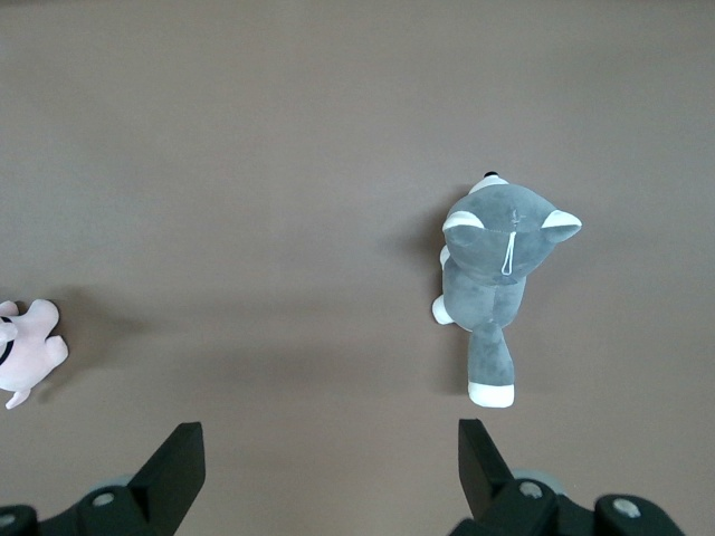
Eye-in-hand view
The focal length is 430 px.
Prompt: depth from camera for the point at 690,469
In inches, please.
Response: 24.1 inches

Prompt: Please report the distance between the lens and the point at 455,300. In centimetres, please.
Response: 53.7 centimetres

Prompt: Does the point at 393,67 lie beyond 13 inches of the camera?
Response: Yes

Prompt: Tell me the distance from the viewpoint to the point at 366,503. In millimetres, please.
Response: 624 millimetres

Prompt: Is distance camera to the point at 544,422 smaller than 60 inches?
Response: Yes

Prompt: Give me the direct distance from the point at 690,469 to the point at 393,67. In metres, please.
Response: 0.703 metres

